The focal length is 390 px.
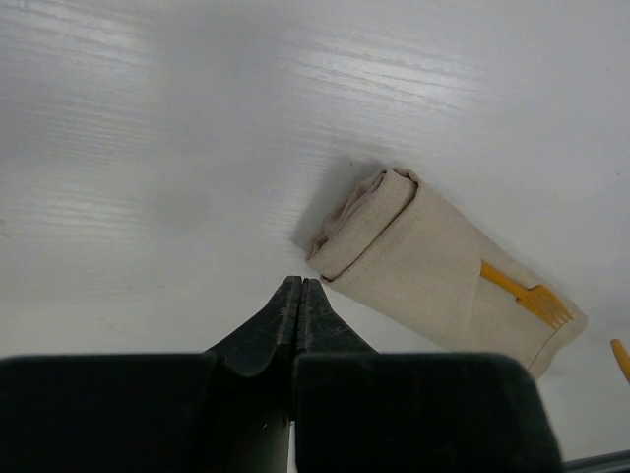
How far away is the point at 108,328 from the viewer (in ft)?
0.741

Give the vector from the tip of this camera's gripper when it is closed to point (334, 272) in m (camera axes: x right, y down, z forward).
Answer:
(0.016, 0.002, 0.079)

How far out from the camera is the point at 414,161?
23.8 centimetres

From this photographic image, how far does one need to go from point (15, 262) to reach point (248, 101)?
0.145 meters

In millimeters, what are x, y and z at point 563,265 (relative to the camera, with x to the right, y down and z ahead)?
(206, 20, 320)

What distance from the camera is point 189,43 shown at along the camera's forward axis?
17.7 cm

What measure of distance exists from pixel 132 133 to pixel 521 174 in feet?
0.805

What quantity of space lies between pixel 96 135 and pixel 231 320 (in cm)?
13.1

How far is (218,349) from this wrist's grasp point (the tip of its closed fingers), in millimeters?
70

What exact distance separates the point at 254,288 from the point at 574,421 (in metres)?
0.436

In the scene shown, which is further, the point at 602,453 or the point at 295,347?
the point at 602,453

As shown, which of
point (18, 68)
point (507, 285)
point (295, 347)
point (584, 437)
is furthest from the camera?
point (584, 437)

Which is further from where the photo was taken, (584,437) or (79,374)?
(584,437)

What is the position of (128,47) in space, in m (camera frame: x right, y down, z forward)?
(-0.085, -0.087, 0.170)

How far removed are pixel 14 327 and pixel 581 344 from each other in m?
0.466

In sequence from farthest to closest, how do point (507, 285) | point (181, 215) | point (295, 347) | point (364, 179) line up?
point (507, 285)
point (364, 179)
point (181, 215)
point (295, 347)

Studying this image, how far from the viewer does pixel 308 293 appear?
122 mm

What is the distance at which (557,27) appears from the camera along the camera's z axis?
22.6 cm

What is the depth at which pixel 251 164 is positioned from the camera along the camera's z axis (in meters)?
0.210

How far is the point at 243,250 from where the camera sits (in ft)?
0.754

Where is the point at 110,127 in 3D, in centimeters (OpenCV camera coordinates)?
(-9.9, -5.5, 18.2)

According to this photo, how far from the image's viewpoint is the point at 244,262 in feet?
0.766

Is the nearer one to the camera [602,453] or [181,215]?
[181,215]

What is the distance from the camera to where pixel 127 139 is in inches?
7.33

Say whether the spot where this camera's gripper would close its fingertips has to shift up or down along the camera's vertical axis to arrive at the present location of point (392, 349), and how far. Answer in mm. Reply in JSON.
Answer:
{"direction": "down", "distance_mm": 69}

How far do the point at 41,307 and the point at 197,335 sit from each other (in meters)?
0.086

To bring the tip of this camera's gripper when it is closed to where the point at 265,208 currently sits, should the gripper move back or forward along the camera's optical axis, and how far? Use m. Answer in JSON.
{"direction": "forward", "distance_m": 0.073}
